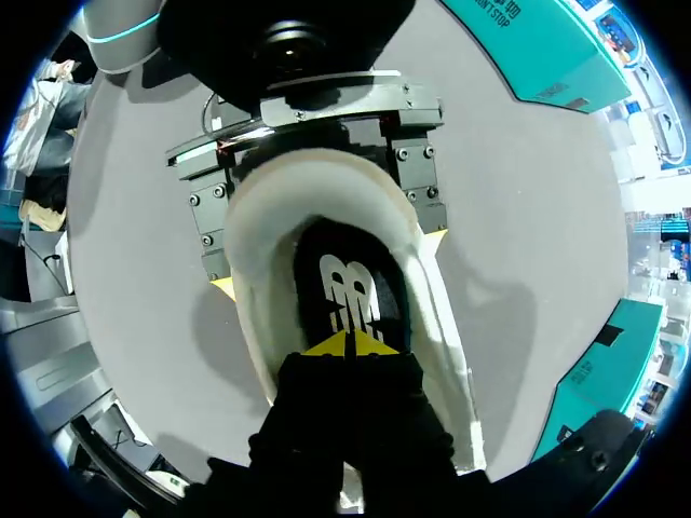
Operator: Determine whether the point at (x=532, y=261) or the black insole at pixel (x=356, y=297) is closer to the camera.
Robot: The black insole at pixel (x=356, y=297).
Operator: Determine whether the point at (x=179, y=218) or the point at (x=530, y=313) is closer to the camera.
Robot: The point at (x=179, y=218).
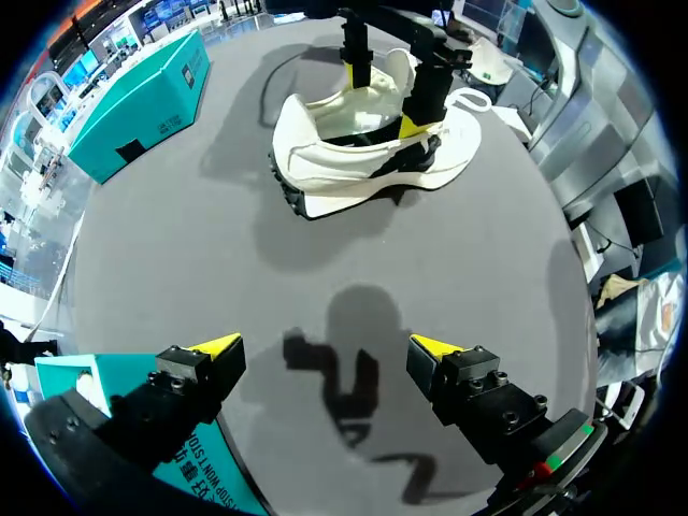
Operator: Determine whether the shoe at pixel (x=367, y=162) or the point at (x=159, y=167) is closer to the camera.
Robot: The shoe at pixel (x=367, y=162).
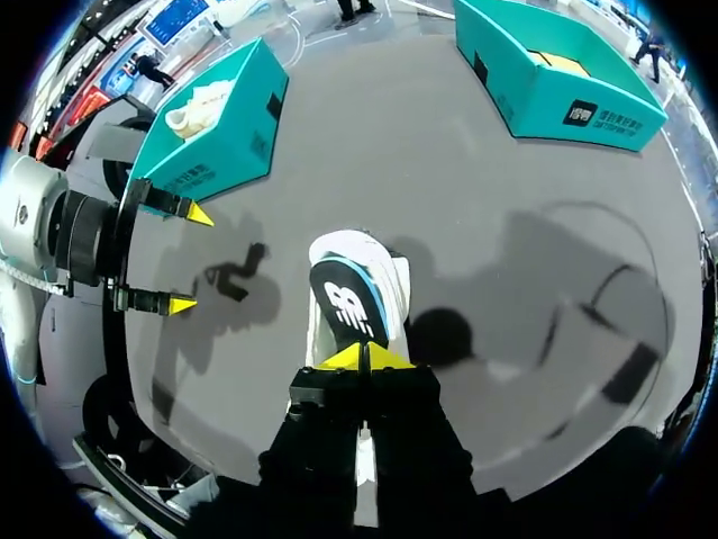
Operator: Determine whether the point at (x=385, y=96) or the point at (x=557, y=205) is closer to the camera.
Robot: The point at (x=557, y=205).
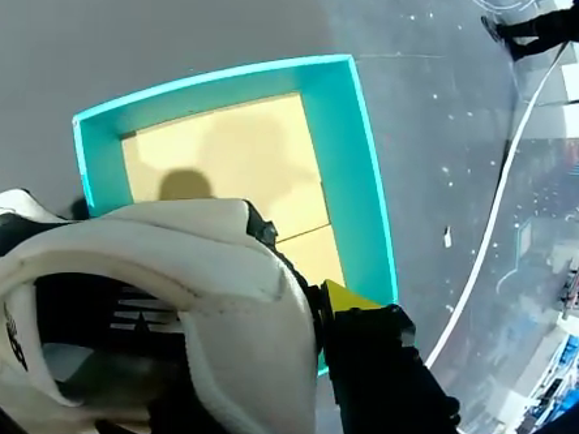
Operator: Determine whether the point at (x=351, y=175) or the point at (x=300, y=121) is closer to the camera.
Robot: The point at (x=351, y=175).
